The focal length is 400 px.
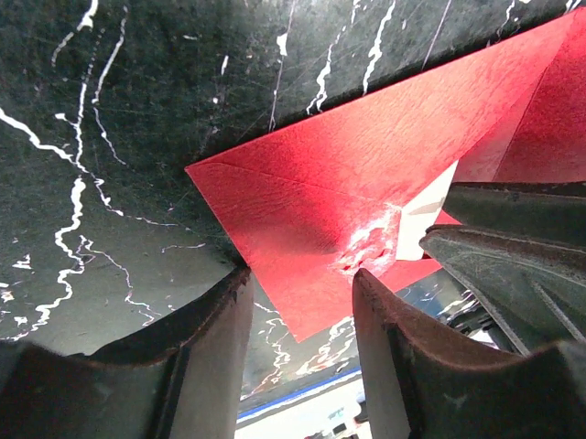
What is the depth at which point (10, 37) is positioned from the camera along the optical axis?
2.45 inches

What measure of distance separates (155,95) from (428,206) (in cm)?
11.3

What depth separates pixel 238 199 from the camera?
11.2 cm

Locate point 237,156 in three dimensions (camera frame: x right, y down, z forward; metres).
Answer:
(-0.014, -0.016, 0.099)

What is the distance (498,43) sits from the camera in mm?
102

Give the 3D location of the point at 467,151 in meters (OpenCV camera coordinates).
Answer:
(0.061, -0.024, 0.135)

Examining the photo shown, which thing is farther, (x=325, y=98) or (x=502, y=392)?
(x=325, y=98)

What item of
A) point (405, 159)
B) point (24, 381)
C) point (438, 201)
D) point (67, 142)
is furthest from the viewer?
point (438, 201)

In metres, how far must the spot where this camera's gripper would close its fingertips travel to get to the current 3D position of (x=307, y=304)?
0.049

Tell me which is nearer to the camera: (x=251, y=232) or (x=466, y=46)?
(x=466, y=46)

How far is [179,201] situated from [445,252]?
93 mm

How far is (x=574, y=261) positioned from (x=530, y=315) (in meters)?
0.032

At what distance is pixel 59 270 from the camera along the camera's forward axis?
10.9 centimetres

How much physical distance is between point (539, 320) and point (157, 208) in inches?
5.25

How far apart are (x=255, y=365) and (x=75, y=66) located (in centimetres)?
22.0

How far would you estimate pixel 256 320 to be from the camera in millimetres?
193

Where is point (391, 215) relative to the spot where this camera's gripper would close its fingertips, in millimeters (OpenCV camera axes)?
(35, -21, 2)

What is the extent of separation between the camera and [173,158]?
9.3cm

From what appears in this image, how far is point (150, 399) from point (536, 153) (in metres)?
0.164

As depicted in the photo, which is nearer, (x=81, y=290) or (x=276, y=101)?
(x=276, y=101)

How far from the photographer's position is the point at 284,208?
123 mm

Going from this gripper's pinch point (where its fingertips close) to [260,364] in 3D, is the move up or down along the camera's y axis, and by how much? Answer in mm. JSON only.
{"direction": "down", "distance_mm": 75}

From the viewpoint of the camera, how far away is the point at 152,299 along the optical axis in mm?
140

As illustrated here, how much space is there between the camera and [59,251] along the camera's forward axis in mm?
104

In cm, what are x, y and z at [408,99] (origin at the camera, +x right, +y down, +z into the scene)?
(3.1, -3.2, 10.4)

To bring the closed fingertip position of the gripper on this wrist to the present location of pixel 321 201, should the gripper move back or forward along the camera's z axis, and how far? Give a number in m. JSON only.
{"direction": "back", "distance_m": 0.023}

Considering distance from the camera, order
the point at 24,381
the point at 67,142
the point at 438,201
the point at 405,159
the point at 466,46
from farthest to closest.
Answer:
the point at 438,201
the point at 405,159
the point at 466,46
the point at 67,142
the point at 24,381
